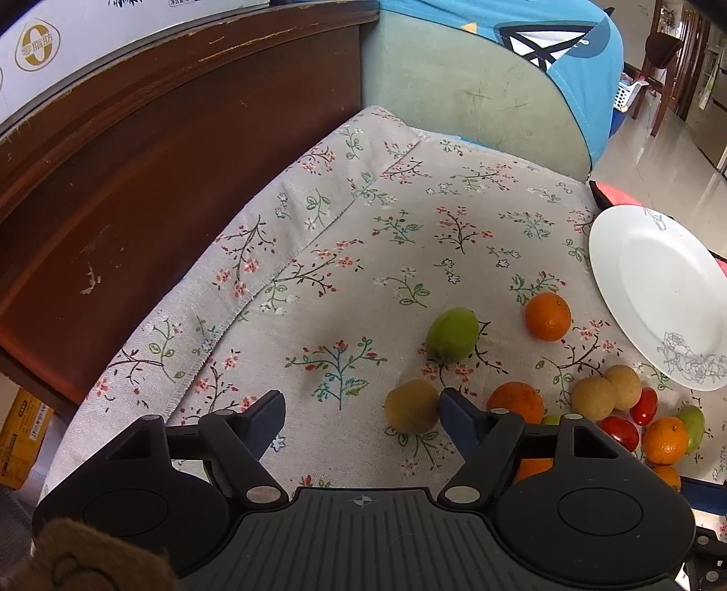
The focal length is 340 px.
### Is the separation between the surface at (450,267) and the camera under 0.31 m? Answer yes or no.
yes

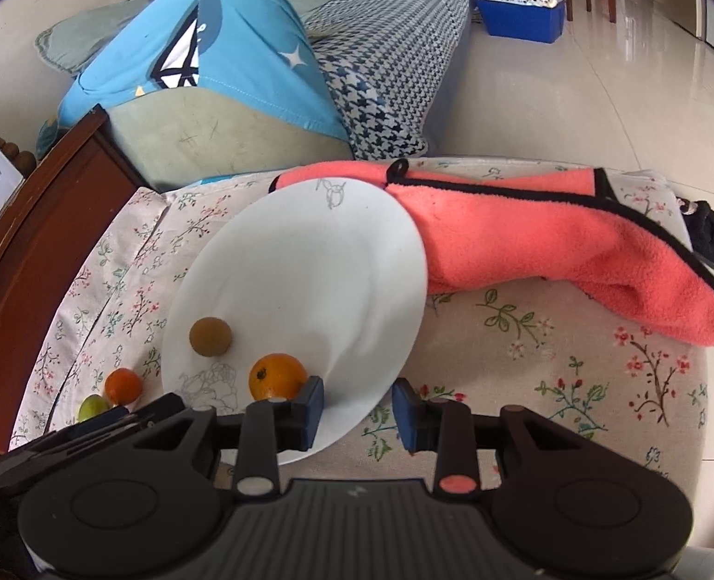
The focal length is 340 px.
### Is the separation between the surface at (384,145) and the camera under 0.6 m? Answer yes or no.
yes

